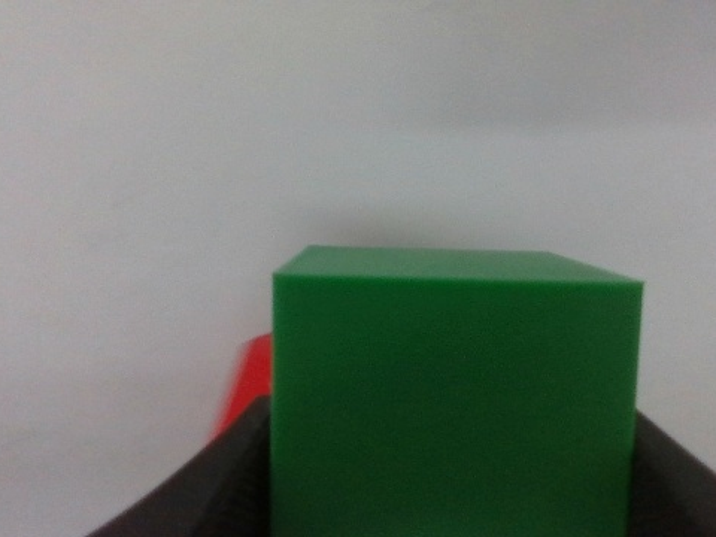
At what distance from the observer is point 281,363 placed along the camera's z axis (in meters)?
0.109

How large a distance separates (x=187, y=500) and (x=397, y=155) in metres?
0.172

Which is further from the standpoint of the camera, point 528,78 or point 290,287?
point 528,78

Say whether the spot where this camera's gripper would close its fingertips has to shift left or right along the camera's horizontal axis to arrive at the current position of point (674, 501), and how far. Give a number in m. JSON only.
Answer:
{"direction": "right", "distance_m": 0.026}

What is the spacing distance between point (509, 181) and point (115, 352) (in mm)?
154

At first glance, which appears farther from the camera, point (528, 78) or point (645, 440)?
point (528, 78)

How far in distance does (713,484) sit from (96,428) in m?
0.219

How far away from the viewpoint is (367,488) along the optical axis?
0.108 meters

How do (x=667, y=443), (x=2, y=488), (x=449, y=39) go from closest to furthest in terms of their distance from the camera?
(x=667, y=443) < (x=449, y=39) < (x=2, y=488)

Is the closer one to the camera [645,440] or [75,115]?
[645,440]

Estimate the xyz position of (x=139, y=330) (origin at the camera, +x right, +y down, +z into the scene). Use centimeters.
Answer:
(-7.8, 2.2, 24.7)

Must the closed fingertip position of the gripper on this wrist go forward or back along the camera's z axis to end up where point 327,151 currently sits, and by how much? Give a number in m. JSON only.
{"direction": "forward", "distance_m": 0.119}

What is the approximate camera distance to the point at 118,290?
9.73 inches

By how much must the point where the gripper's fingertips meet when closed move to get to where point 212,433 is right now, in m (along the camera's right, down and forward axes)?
(-0.066, 0.028, 0.129)

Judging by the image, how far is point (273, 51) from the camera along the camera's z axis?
0.235m

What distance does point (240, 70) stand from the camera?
0.775ft

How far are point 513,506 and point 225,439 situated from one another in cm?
4.8

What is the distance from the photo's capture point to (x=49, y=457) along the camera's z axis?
0.253 metres

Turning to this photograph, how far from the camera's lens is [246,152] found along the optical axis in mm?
239

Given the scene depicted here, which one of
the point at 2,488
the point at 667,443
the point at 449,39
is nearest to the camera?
the point at 667,443

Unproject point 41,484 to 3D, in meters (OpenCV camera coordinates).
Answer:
(-0.115, 0.078, 0.254)

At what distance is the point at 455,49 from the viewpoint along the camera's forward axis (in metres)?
0.234

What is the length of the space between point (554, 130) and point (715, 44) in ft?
0.207

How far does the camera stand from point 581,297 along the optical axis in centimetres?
19.3

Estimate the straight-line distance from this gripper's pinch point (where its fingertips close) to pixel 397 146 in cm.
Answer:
14.0

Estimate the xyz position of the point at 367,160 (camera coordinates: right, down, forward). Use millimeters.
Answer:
(3, -38, 237)

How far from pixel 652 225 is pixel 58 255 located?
0.692 ft
